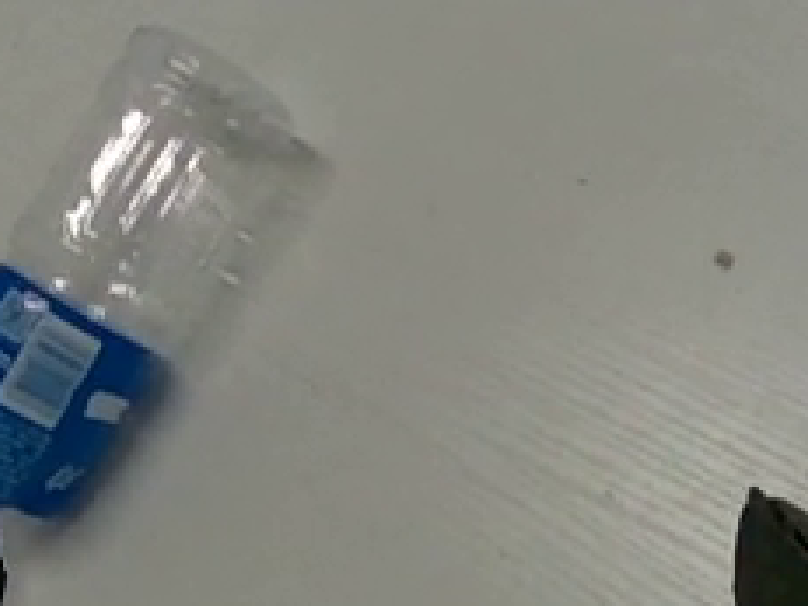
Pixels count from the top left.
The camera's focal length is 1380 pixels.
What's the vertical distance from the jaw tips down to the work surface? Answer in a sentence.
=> The drop is 26.7 cm.
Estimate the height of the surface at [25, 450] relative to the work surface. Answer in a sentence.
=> It's 4.9 cm up.
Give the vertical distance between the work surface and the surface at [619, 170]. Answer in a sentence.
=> Its height is 0.0 cm.
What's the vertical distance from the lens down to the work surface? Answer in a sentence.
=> The camera is at 40.2 cm.
